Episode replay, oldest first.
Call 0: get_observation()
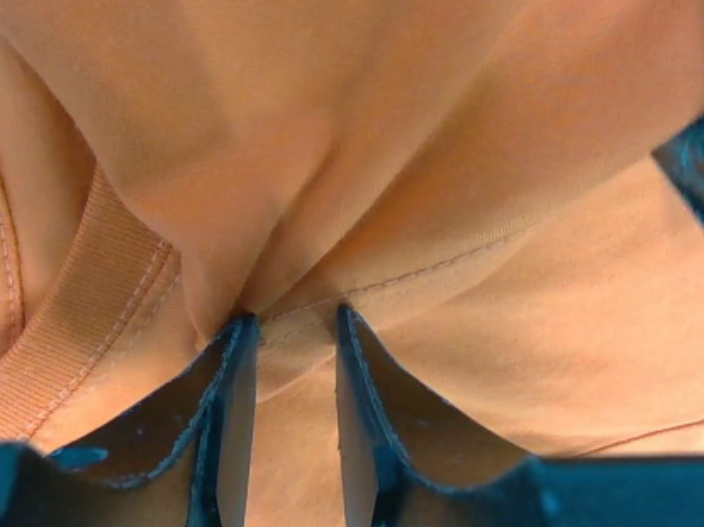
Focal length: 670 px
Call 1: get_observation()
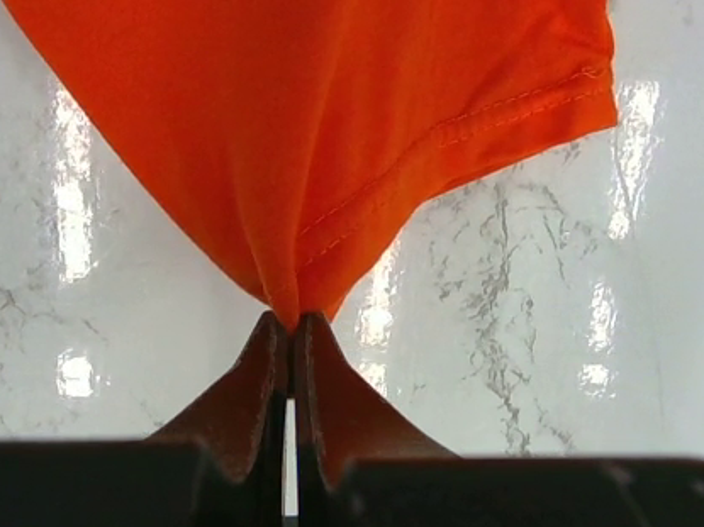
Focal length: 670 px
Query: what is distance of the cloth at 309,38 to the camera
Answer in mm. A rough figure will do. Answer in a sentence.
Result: From the viewpoint of this photo, the cloth at 309,38 is 159 millimeters away.
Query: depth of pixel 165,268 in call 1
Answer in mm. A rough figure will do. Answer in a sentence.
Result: The camera's distance to pixel 165,268 in call 1 comes out to 187 millimeters.
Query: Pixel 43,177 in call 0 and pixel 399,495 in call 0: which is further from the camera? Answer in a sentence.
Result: Depth comparison of pixel 43,177 in call 0 and pixel 399,495 in call 0: the farther is pixel 43,177 in call 0.
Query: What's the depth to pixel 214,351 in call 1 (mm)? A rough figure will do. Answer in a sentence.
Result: Pixel 214,351 in call 1 sits 197 millimeters from the camera.
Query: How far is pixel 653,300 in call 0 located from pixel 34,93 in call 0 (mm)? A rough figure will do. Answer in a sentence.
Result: The straight-line distance between pixel 653,300 in call 0 and pixel 34,93 in call 0 is 150 millimeters.
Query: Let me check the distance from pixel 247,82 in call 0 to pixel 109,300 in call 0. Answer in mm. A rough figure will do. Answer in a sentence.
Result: The actual distance between pixel 247,82 in call 0 and pixel 109,300 in call 0 is close to 52 millimeters.
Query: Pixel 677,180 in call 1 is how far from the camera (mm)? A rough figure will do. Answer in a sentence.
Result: Judging by eye, pixel 677,180 in call 1 is 214 millimeters from the camera.
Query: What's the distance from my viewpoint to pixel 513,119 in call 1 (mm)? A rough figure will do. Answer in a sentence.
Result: Relative to the camera, pixel 513,119 in call 1 sits at a depth of 188 millimeters.
